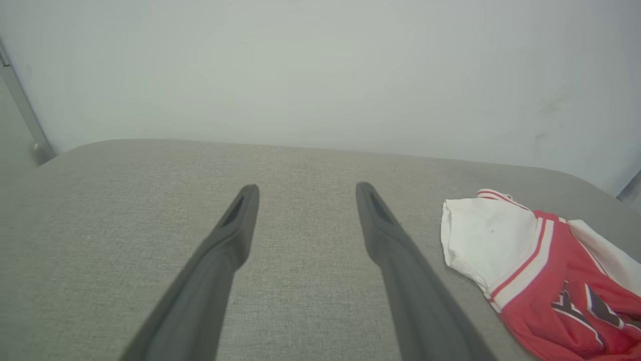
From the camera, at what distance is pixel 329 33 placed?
1.773ft

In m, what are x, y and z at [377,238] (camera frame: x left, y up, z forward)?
(-0.019, -0.021, 0.080)

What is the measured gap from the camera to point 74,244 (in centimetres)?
24.0

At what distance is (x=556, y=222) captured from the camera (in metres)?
0.292

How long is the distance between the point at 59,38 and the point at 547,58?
115.5cm

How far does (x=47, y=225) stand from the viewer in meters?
0.257

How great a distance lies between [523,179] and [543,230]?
0.238 m

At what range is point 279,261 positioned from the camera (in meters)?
0.248

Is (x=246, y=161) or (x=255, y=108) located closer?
(x=246, y=161)

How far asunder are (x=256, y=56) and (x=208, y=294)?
0.585 m

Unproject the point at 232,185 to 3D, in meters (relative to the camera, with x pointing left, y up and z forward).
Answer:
(0.121, -0.017, 0.345)

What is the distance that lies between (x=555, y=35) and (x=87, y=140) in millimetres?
1227

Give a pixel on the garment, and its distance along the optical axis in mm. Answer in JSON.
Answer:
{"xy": [531, 250], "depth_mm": 260}

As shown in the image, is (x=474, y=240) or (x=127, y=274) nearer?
(x=127, y=274)

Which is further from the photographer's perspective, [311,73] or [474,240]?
[311,73]

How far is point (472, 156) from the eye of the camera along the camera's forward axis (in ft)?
2.403

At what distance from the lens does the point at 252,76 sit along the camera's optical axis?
1.895 ft

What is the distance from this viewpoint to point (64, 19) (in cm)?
48.9
